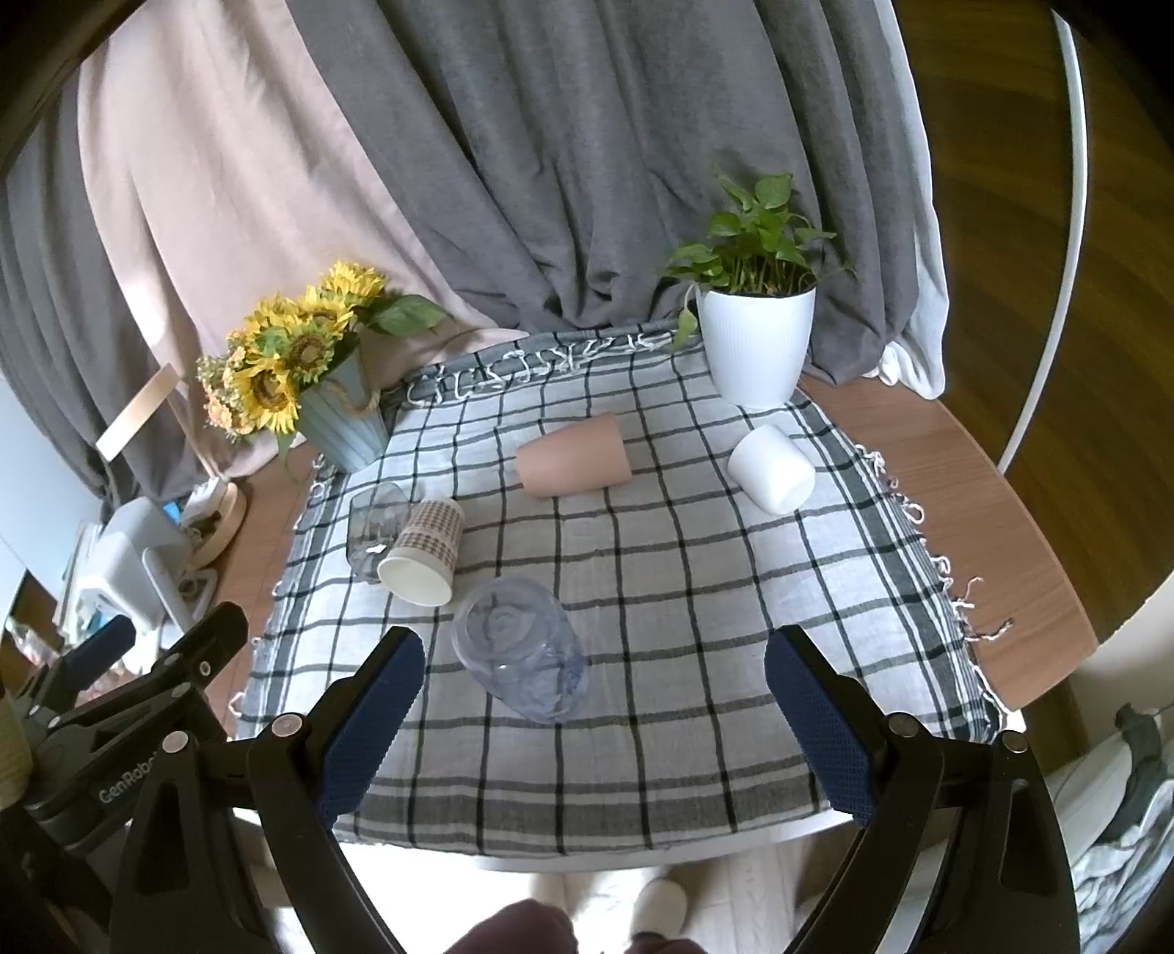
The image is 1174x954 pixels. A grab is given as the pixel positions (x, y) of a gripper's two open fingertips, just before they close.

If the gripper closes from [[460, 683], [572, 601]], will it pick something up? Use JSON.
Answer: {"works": true}

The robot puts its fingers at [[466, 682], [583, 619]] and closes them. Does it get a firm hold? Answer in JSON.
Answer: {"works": true}

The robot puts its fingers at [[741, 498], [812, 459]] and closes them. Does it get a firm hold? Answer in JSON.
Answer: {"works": true}

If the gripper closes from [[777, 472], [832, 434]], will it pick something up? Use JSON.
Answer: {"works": false, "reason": "finger_hits_object"}

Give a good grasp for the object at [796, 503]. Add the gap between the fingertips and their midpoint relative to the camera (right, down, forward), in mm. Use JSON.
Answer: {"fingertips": [[746, 500], [819, 469]], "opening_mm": 86, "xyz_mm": [175, -19, 387]}

